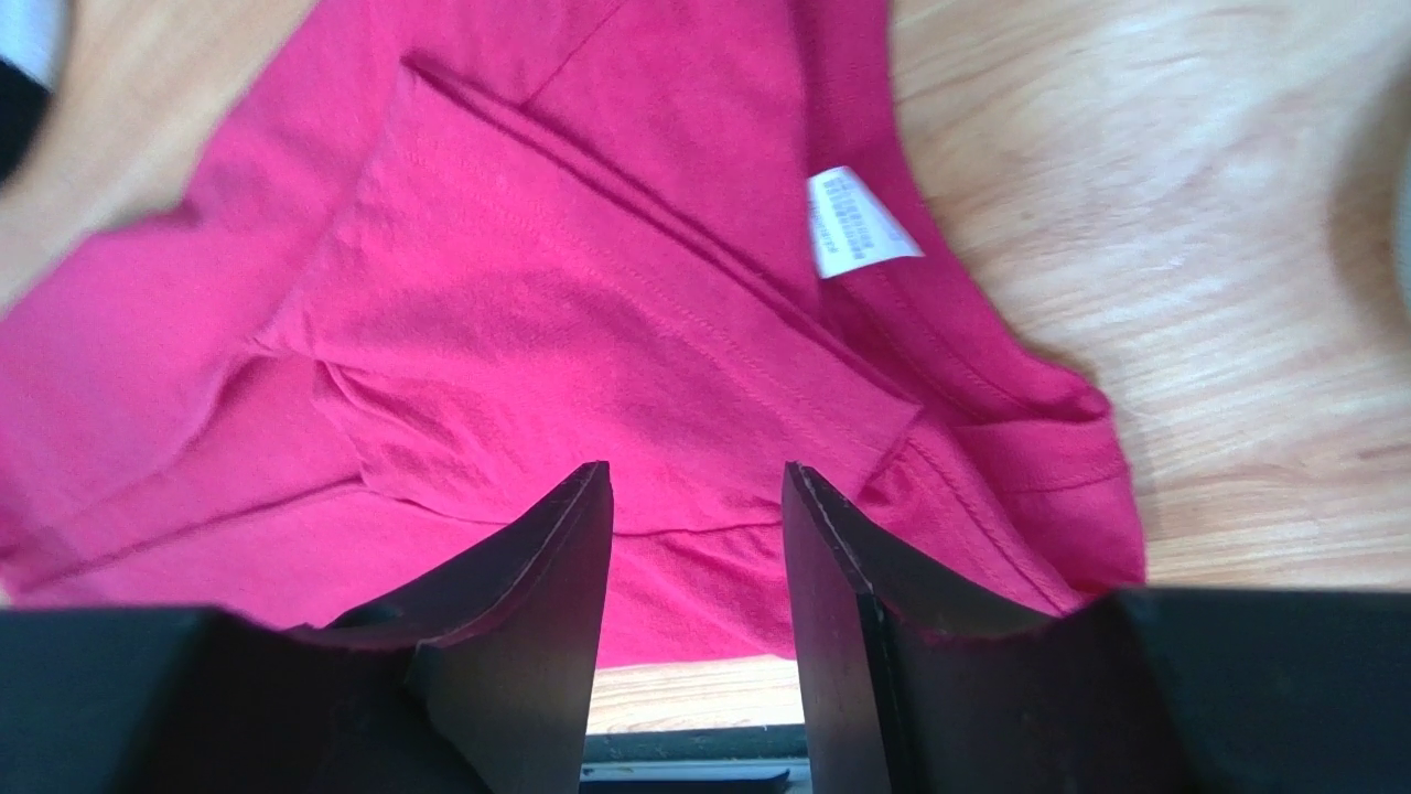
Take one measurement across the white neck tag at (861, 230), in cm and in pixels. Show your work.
True size ≈ 2.4 cm
Edge pixels: (846, 168), (870, 264)
Size in pixels = √((870 − 846)² + (264 − 168)²) = 99 px
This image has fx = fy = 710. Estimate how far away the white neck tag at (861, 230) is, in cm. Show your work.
Distance from the camera = focal length × true size ÷ size in pixels = 710 × 2.4 ÷ 99 = 17.2 cm
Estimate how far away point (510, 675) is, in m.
0.072
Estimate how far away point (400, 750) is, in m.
0.055
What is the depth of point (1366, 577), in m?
0.177
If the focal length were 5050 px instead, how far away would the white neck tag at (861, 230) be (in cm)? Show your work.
Distance from the camera = focal length × true size ÷ size in pixels = 5050 × 2.4 ÷ 99 = 122.4 cm
